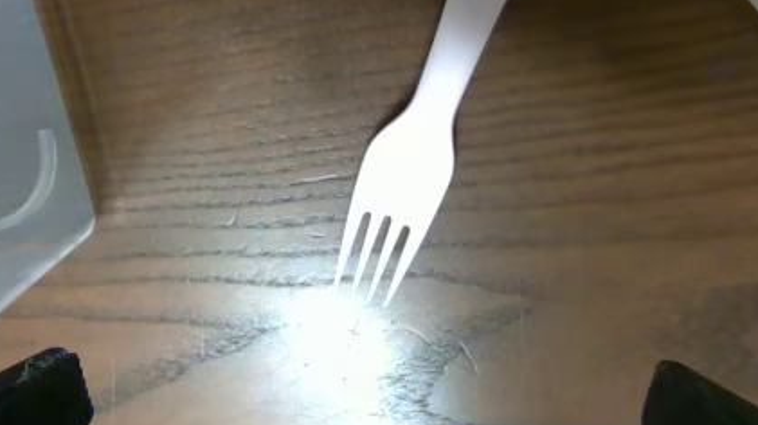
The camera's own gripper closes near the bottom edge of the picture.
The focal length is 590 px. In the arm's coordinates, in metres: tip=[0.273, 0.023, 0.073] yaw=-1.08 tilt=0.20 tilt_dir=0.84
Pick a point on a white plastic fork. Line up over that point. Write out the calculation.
White plastic fork: pixel (407, 164)
Going straight down, the gripper lands at: (377, 237)
Error right in the image ≈ 0.008 m
Error up in the image ≈ 0.024 m
Image right, in the arm's axes = (cos(yaw), sin(yaw)) = (cos(-1.08), sin(-1.08)) = (0.471, -0.882)
Image up, in the arm's axes = (-sin(yaw), cos(yaw)) = (0.882, 0.471)
Move = error right × image right + error up × image up = 0.008 × (0.471, -0.882) + 0.024 × (0.882, 0.471) = (0.025, 0.004) m
Goal = tip + move = (0.273, 0.023) + (0.025, 0.004) = (0.298, 0.027) m
Length of the move = √(0.025² + 0.004²) = 0.025 m
Lined up before moving (within 0.02 m)? 0.025 ≥ 0.02, so no
